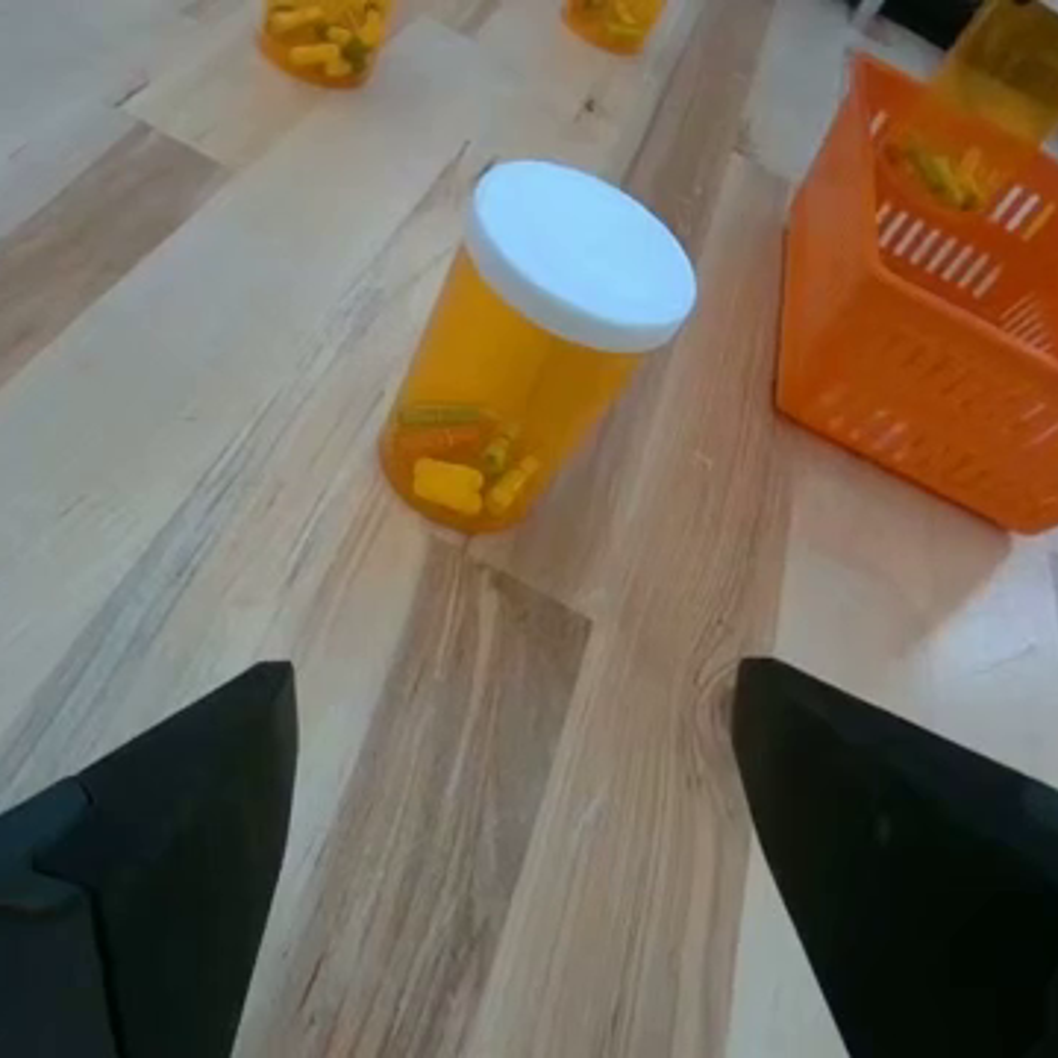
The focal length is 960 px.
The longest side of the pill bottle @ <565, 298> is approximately 76 millimeters.
